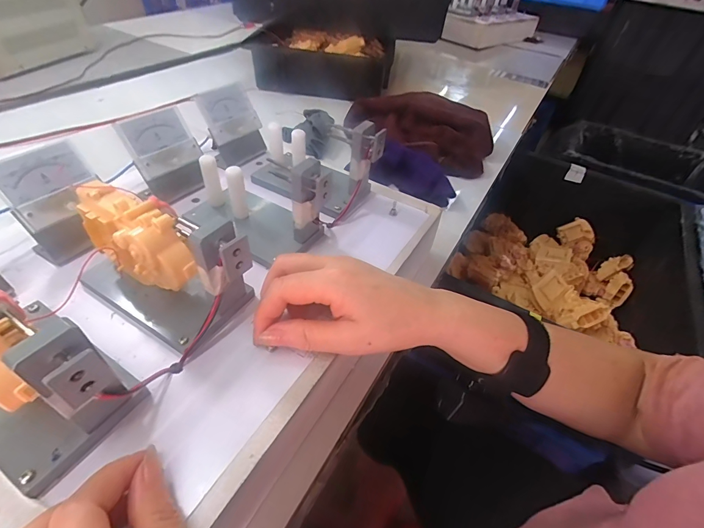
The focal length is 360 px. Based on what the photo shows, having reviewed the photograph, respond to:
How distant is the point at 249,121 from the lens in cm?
43.2

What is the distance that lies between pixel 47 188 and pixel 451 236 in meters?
0.44

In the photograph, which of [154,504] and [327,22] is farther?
[327,22]

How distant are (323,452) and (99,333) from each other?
0.19m

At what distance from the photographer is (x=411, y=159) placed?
551mm

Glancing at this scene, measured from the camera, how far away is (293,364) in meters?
0.25

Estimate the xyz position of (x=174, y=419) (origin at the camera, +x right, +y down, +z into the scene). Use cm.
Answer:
(-11.0, 9.6, 22.0)

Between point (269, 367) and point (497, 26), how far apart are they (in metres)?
1.62

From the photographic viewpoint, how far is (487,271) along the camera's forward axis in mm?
772

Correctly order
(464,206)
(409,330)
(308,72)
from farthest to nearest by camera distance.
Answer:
(308,72) > (464,206) > (409,330)

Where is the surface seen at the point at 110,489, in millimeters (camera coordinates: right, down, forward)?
(-111, 104, 164)

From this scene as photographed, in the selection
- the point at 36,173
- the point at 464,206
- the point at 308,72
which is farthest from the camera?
the point at 308,72

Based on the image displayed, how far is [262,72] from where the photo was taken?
78.8 cm

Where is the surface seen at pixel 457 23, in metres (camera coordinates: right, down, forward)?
(0.377, -0.863, 1.273)

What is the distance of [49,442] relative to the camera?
193 millimetres

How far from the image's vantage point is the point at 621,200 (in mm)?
809

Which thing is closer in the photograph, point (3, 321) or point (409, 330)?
point (3, 321)

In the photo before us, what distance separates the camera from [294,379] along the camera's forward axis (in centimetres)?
24.6

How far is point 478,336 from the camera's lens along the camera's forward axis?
0.853 ft

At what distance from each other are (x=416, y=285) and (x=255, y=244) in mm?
158

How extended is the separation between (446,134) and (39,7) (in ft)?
2.97

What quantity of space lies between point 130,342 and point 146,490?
112 millimetres

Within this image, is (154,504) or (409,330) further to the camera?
(409,330)
